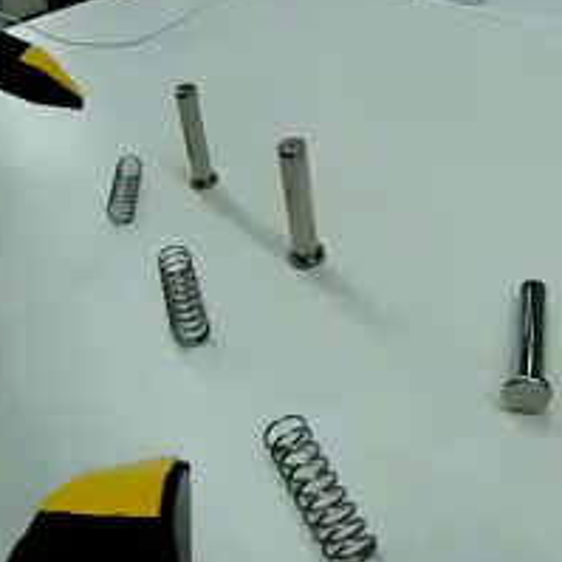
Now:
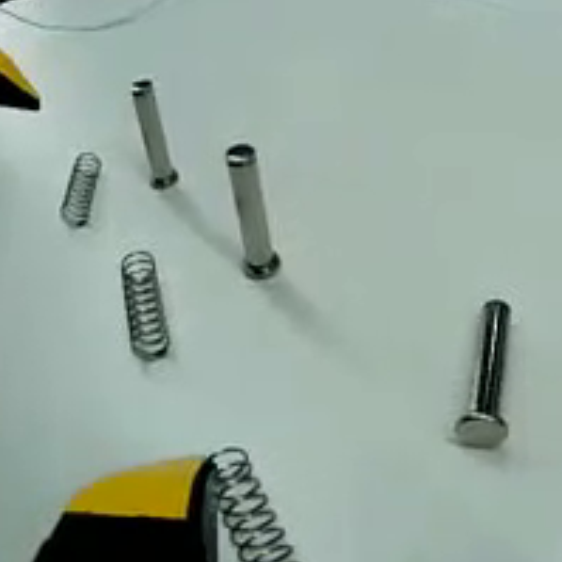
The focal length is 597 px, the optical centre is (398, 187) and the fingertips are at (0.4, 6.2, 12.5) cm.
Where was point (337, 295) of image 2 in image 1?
[380, 281]
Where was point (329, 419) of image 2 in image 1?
[379, 391]
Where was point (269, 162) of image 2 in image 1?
[313, 158]
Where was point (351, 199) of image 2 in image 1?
[387, 196]
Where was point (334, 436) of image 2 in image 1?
[385, 406]
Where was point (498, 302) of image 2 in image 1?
[534, 282]
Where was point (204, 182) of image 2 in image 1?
[243, 181]
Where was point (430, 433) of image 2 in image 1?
[478, 399]
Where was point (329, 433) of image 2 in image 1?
[380, 404]
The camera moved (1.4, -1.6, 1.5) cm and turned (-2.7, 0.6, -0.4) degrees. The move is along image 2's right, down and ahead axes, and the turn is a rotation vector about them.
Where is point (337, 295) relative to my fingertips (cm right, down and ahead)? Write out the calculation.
Match in image 1: (380, 281)
Lens distortion: small
Without the rotation = (380, 281) rotated by (2.7, -0.6, 0.4) degrees = (373, 252)
Shift in y = 252 − 295 = -43 px
Pixels from centre = 252 − 187 = 65 px
Depth = (focal length × move down − pixels from centre × move ahead) ÷ shift = (597 × (-1.6) − 65 × 1.5) ÷ (-43) = (-955.2 − 97.5) ÷ (-43) = -1052.7 ÷ (-43) = 24.5 cm
Right of the camera = (x − centre x) × depth ÷ focal length = (337 − 398) × 24.5 ÷ 597 = -2.5 cm
Down from the camera = (y − centre y) × depth ÷ focal length = (295 − 187) × 24.5 ÷ 597 = 4.4 cm
From the fingertips = (right, down, depth) − fingertips = (-2.5, 4.4, 24.5) − (0.4, 6.2, 12.5) = (-2.9, -1.8, 12.0) cm
Between the fingers? no
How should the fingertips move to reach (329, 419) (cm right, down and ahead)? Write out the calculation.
Match in image 1: (379, 391)
Lens distortion: too large to triangulate
Estimated depth ≈ 19.0 cm
Right of the camera ≈ -2.3 cm
Down from the camera ≈ 7.8 cm
From the fingertips = (right, down, depth) − fingertips = (-2.3, 7.8, 19.0) − (0.4, 6.2, 12.5) = (-2.7, 1.6, 6.5) cm
Between the fingers? no
